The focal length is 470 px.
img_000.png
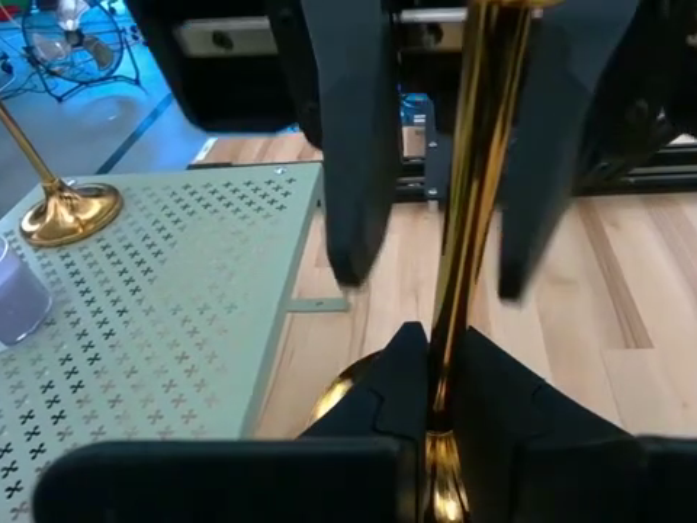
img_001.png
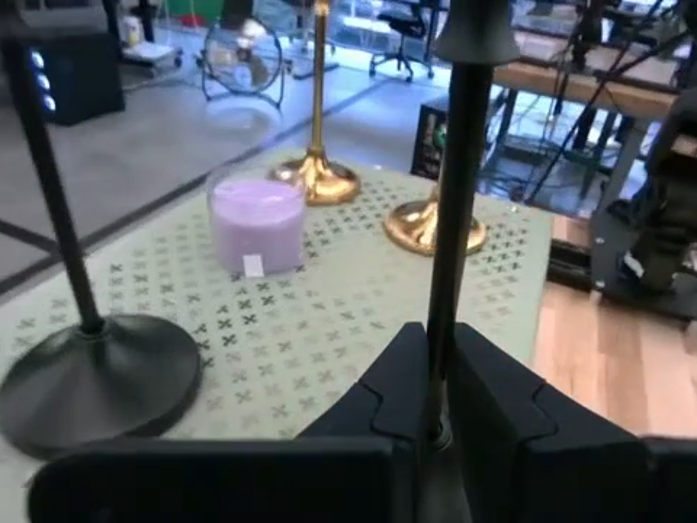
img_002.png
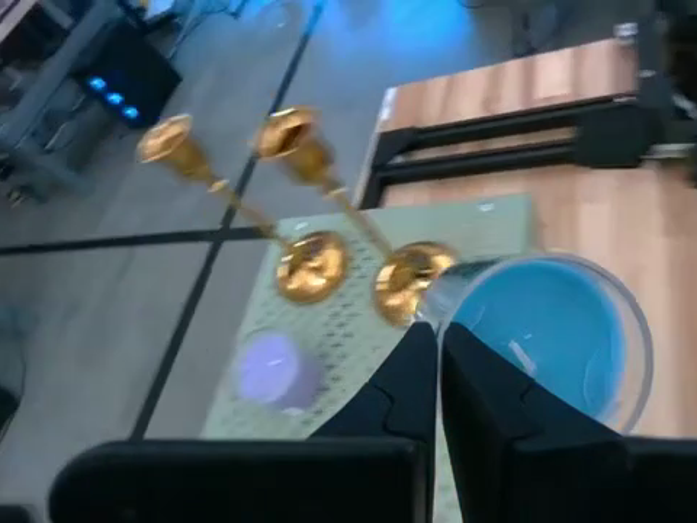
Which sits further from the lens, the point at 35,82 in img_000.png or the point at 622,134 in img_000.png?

The point at 35,82 in img_000.png.

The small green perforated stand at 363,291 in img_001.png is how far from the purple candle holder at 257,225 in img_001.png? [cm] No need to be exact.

About 7 centimeters.

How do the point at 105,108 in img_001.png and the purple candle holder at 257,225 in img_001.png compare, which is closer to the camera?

The purple candle holder at 257,225 in img_001.png.

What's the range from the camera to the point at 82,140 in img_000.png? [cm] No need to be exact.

About 318 centimeters.

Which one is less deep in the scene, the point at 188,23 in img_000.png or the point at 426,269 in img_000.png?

The point at 188,23 in img_000.png.

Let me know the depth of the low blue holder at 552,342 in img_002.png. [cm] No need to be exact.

About 12 centimeters.

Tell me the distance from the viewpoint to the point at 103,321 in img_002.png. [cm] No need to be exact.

About 254 centimeters.

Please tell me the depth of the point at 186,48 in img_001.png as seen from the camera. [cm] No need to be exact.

About 492 centimeters.

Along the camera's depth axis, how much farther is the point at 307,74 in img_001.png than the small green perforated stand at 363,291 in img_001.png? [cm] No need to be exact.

About 455 centimeters.

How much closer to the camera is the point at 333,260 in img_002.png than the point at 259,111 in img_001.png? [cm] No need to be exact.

356 centimeters.

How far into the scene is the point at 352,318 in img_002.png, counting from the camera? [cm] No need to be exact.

About 35 centimeters.

